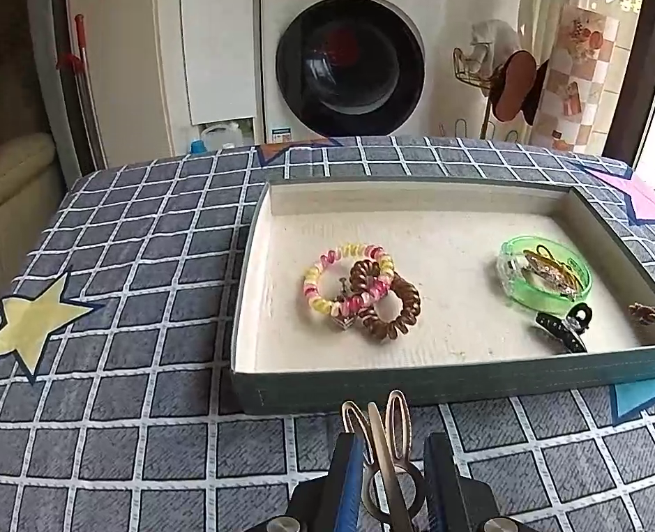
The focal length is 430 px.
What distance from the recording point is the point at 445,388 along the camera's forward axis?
217 mm

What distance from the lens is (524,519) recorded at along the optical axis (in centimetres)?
16.5

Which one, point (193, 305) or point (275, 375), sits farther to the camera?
point (193, 305)

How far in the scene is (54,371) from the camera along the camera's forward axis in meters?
0.26

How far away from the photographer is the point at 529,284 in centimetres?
27.5

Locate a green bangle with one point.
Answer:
(545, 274)

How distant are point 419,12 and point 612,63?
642mm

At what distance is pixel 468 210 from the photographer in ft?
1.27

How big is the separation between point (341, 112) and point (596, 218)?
1164mm

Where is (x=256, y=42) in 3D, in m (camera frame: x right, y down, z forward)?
(-0.261, -0.759, 1.311)

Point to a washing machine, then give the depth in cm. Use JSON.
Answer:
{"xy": [351, 54], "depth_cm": 126.1}

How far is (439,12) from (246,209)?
1.25m

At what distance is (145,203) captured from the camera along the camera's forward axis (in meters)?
0.43

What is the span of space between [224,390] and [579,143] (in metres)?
1.20

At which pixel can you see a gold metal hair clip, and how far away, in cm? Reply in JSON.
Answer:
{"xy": [388, 473], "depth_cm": 11.7}

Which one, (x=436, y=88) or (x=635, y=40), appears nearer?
(x=635, y=40)

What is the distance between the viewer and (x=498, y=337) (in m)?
0.26

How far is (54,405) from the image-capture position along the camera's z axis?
0.767 feet

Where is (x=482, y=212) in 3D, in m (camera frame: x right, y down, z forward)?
(0.144, -0.054, 0.389)

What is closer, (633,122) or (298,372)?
(298,372)
